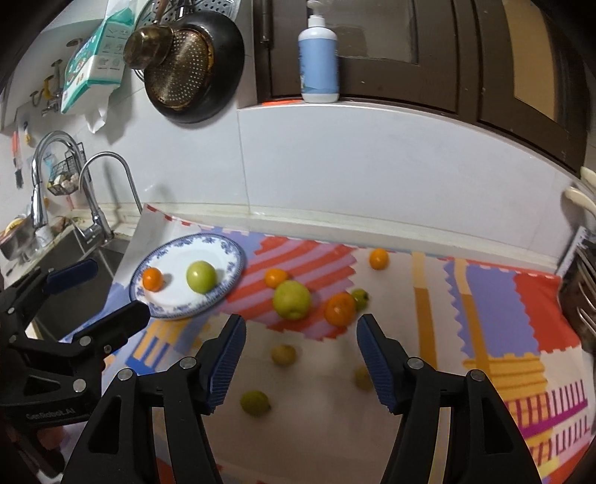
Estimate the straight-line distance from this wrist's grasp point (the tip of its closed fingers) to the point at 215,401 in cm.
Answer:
7.3

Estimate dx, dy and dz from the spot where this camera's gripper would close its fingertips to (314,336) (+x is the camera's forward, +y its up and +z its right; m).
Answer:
(0.142, -0.063, 0.015)

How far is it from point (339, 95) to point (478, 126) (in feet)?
0.848

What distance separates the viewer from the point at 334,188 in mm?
364

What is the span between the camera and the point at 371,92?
0.986ft

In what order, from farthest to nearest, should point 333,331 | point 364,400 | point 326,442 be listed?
point 333,331 → point 364,400 → point 326,442

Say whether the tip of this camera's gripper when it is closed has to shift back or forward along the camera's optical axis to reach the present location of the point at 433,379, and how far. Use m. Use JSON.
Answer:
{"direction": "back", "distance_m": 0.067}

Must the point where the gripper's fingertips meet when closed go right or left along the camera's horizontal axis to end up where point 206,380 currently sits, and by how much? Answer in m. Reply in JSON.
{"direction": "left", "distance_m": 0.035}

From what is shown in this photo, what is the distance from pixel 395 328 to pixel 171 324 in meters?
0.310

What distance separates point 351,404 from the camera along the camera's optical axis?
0.199m

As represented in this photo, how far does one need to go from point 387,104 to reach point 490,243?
0.313 meters

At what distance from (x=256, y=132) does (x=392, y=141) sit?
214mm

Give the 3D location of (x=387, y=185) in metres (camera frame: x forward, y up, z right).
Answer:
(0.333, 0.112, 0.137)

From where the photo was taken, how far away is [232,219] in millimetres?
442

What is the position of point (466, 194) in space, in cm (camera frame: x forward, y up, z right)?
(29.5, 10.0, 26.9)

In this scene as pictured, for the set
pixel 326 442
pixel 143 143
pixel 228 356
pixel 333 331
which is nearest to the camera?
pixel 228 356

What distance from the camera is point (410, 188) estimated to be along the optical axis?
324mm

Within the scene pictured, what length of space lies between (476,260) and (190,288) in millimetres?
496

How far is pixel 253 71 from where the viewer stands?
0.309m

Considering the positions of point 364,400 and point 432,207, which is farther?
point 432,207

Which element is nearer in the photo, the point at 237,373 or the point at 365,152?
the point at 237,373

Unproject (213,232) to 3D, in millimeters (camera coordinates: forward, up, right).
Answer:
(451, 49, -182)

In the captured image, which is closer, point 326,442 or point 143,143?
point 326,442

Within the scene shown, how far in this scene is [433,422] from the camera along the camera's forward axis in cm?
4.4

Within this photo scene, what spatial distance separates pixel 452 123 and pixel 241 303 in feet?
1.345

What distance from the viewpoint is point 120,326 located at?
8.8 centimetres

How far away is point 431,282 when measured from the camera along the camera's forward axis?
1.090ft
